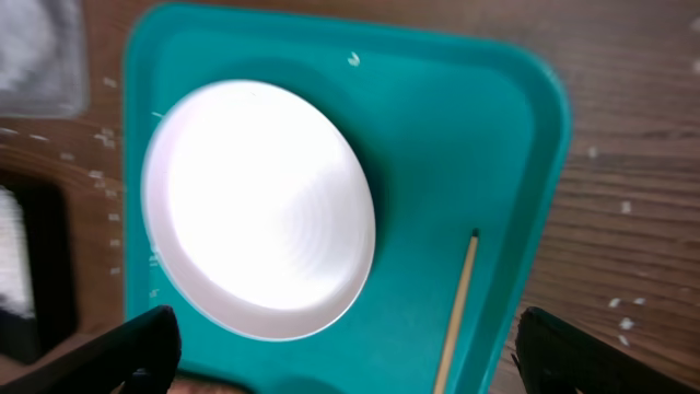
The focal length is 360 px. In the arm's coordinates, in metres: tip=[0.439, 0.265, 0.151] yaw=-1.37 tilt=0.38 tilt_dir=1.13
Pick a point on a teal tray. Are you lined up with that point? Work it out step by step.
Teal tray: at (445, 108)
Going straight down, the gripper lands at: (415, 206)
Error right in the picture ≈ 0.016 m
Error up in the picture ≈ 0.061 m
Picture right, in the arm's axes = (cos(yaw), sin(yaw)) = (cos(-1.37), sin(-1.37)) = (0.199, -0.980)
Picture up, in the arm's axes = (-sin(yaw), cos(yaw)) = (0.980, 0.199)
Move = error right × picture right + error up × picture up = 0.016 × (0.199, -0.980) + 0.061 × (0.980, 0.199) = (0.063, -0.004) m
New position = tip + move = (0.439, 0.265) + (0.063, -0.004) = (0.502, 0.261) m
Distance to move = √(0.063² + (-0.004)²) = 0.063 m
Lined up (within 0.02 m)? 0.063 ≥ 0.02, so no
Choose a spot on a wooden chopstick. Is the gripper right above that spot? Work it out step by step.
Wooden chopstick: at (463, 289)
Going straight down, the gripper lands at: (415, 206)
Error right in the picture ≈ 0.033 m
Error up in the picture ≈ -0.053 m
Picture right, in the arm's axes = (cos(yaw), sin(yaw)) = (cos(-1.37), sin(-1.37)) = (0.199, -0.980)
Picture up, in the arm's axes = (-sin(yaw), cos(yaw)) = (0.980, 0.199)
Move = error right × picture right + error up × picture up = 0.033 × (0.199, -0.980) + (-0.053) × (0.980, 0.199) = (-0.045, -0.043) m
New position = tip + move = (0.439, 0.265) + (-0.045, -0.043) = (0.394, 0.222) m
Distance to move = √((-0.045)² + (-0.043)²) = 0.062 m
Lined up (within 0.02 m)? 0.062 ≥ 0.02, so no
